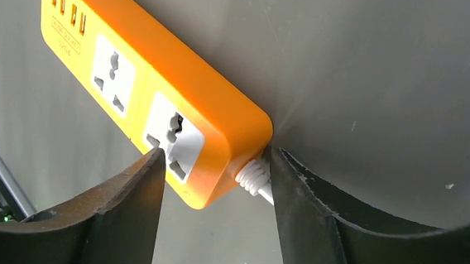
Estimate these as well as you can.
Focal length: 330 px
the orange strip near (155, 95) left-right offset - 3cm to the left
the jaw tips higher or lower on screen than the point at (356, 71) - lower
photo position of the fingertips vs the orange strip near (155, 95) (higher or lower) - lower
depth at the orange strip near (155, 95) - 14cm
